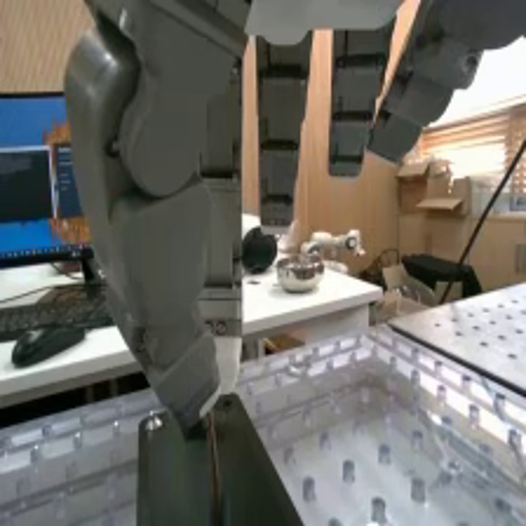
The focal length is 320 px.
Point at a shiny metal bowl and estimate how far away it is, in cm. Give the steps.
Location: (301, 273)
Opposite edges: (278, 273), (322, 273)
Apparent span = 322 - 278 = 44 px
Physical span: about 10.3 cm
Depth = focal length * physical span / apparent span = 320 * 10.3 / 44 = 74.9 cm
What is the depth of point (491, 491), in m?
0.16
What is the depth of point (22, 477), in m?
0.19
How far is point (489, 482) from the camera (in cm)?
16.3
